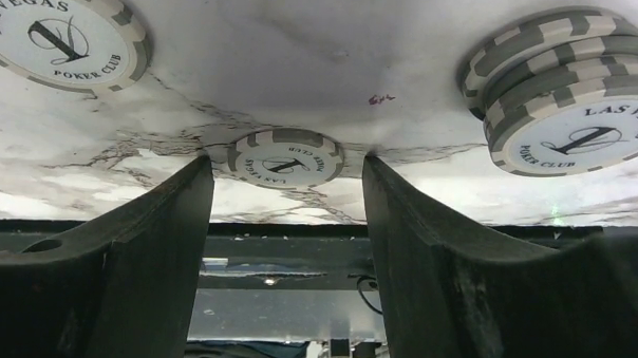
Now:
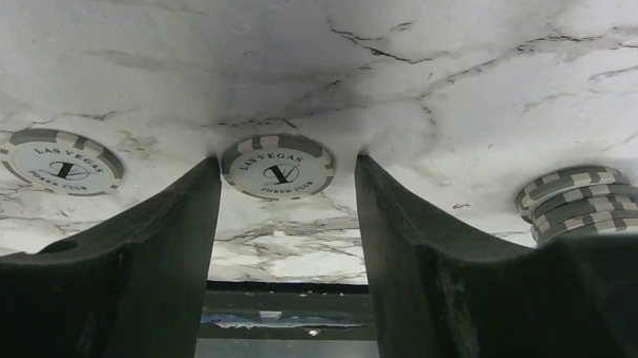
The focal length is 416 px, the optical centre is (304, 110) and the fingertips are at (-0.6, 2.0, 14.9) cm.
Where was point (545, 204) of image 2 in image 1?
[500, 82]
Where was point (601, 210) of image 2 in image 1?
[587, 78]
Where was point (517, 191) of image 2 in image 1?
[459, 67]
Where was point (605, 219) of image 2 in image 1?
[594, 90]
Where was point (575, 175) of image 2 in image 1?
[545, 25]
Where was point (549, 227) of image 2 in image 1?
[503, 117]
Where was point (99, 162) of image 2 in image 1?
out of view
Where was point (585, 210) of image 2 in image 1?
[560, 81]
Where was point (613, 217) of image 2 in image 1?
[607, 85]
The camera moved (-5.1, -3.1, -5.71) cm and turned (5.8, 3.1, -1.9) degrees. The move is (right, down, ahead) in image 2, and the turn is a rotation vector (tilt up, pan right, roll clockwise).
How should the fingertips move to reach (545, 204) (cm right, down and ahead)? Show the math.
In image 1: (500, 82)
Lens distortion: small
With the camera's turn undone = (500, 82) rotated by (-5.8, -3.1, 1.9) degrees = (473, 130)
Shift in y = 130 - 204 = -74 px
Pixels from centre = 130 - 110 = 20 px
Depth = (focal length * move down - pixels from centre * move ahead) / shift = (416 * (-3.1) - 20 * (-5.71)) / (-74) = (-1289.6 - (-114.2)) / (-74) = -1175.4 / (-74) = 15.9 cm
Right of the camera = (x - centre x) * depth / focal length = (545 - 304) * 15.9 / 416 = 9.2 cm
Down from the camera = (y - centre y) * depth / focal length = (204 - 110) * 15.9 / 416 = 3.6 cm
From the fingertips = (right, down, depth) - fingertips = (9.2, 3.6, 15.9) - (-0.6, 2.0, 14.9) = (9.8, 1.6, 1.0) cm
Between the fingers? no
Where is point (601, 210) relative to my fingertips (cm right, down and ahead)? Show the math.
In image 1: (587, 78)
Lens distortion: small
With the camera's turn undone = (587, 78) rotated by (-5.8, -3.1, 1.9) degrees = (555, 129)
Shift in y = 129 - 210 = -81 px
Pixels from centre = 129 - 110 = 19 px
Depth = (focal length * move down - pixels from centre * move ahead) / shift = (416 * (-3.1) - 19 * (-5.71)) / (-81) = (-1289.6 - (-108.49)) / (-81) = -1181.11 / (-81) = 14.6 cm
Right of the camera ≈ 10.6 cm
Down from the camera ≈ 3.6 cm
From the fingertips = (right, down, depth) - fingertips = (10.6, 3.6, 14.6) - (-0.6, 2.0, 14.9) = (11.2, 1.6, -0.3) cm
Between the fingers? no
